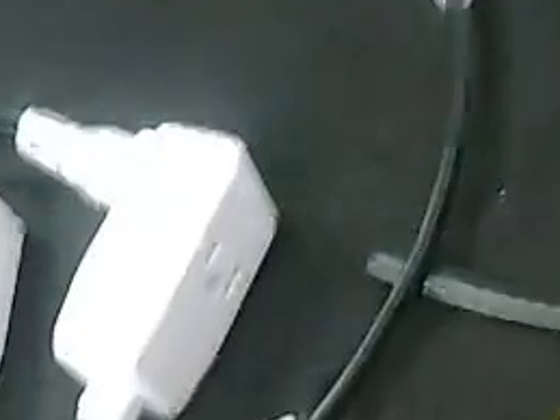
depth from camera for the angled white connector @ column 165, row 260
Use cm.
18.6 centimetres.
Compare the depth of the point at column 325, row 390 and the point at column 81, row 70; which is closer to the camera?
The point at column 325, row 390.
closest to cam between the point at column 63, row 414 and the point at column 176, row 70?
The point at column 63, row 414.
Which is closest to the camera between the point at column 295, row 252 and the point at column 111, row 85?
The point at column 295, row 252.
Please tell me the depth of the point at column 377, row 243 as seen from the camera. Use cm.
20.7 centimetres.
